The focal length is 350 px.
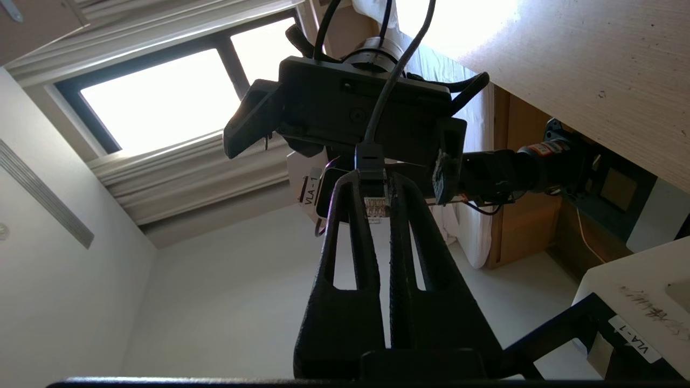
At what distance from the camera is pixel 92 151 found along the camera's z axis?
234.4cm

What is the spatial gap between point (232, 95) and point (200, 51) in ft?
1.075

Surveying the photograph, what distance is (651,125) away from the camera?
390 mm

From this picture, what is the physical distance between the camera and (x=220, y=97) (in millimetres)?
2392

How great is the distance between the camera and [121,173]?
2.377m

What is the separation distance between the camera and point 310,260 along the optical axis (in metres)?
2.275

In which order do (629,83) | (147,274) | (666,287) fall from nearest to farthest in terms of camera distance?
(666,287) < (629,83) < (147,274)

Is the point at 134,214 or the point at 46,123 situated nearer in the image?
the point at 46,123

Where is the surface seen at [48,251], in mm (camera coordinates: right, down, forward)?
(-1548, 301, 1805)

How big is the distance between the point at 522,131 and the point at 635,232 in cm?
87.7

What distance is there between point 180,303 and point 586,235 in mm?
2340

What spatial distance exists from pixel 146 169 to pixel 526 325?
2.483 metres

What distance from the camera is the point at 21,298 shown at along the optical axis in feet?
5.206

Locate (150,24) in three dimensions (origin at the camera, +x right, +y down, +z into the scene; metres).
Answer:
(-1.087, -0.942, 1.926)

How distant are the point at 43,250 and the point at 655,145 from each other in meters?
2.377

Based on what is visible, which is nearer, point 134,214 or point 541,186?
point 541,186

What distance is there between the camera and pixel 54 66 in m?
1.986

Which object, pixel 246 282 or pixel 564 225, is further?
pixel 246 282

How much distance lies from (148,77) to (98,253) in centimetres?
114.6

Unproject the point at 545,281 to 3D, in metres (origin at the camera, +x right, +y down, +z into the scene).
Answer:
(1.011, 0.439, 1.758)

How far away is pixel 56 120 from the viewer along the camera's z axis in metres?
2.193

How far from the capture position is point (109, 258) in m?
2.204

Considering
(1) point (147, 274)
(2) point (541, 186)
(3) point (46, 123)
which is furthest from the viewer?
(1) point (147, 274)
